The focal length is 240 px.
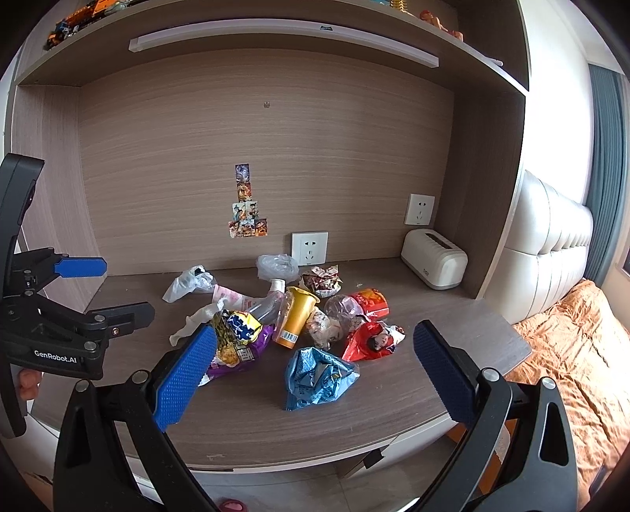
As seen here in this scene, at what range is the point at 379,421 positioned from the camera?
25.4cm

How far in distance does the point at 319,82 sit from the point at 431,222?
46.9cm

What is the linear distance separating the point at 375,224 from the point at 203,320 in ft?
1.457

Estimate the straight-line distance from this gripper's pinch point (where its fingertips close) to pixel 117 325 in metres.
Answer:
0.122

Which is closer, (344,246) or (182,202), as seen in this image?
(182,202)

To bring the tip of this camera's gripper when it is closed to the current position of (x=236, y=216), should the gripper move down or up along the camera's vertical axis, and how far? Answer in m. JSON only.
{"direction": "up", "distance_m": 0.127}

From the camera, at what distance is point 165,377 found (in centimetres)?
6.6

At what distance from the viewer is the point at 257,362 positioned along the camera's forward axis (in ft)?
1.087

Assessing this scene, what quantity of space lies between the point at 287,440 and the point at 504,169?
61.6 centimetres

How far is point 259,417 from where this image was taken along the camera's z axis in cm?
25.3

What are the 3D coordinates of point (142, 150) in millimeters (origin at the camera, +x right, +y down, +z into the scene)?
(-352, -221, 365)

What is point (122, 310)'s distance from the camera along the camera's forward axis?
0.370ft

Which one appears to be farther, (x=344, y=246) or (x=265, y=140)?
(x=344, y=246)

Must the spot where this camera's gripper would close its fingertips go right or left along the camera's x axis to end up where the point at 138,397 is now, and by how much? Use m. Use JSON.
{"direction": "left", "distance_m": 0.058}

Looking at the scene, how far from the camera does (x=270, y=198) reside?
494 mm

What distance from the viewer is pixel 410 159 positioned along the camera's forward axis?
520mm

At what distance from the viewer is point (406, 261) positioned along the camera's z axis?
24.02 inches

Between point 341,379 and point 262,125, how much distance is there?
453 mm

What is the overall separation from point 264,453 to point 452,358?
255 mm

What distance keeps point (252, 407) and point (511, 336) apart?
521mm

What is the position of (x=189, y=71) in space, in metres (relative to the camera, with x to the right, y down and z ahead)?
(-0.241, -0.363, 0.316)

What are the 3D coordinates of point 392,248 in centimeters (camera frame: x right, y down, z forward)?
(21.3, -2.8, 63.6)

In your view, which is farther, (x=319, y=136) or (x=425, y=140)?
(x=425, y=140)

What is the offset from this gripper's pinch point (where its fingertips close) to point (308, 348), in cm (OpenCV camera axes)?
(-0.8, 6.7, 13.6)

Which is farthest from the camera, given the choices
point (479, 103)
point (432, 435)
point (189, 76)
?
point (432, 435)

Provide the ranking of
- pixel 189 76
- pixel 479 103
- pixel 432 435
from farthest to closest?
1. pixel 432 435
2. pixel 479 103
3. pixel 189 76

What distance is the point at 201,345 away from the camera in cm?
9.4
